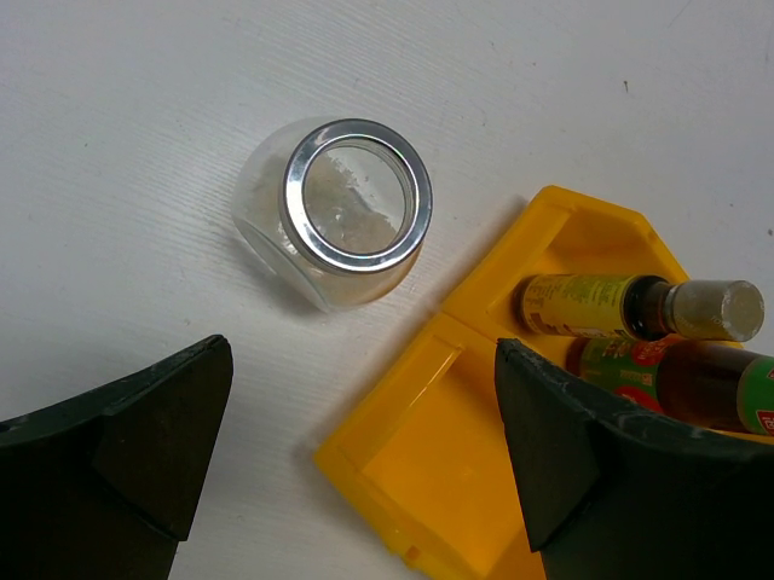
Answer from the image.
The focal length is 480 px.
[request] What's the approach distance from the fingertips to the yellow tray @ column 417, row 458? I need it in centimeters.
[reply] 3.6
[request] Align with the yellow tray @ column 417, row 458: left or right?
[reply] right
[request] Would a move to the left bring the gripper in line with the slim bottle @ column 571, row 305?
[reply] No
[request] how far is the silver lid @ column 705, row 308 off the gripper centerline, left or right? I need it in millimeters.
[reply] 154 right
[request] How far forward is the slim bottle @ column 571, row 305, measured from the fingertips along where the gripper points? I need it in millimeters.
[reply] 97
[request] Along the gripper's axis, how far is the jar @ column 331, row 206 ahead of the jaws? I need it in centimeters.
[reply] 14.7
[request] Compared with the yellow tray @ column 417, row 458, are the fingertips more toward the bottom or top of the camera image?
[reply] Top
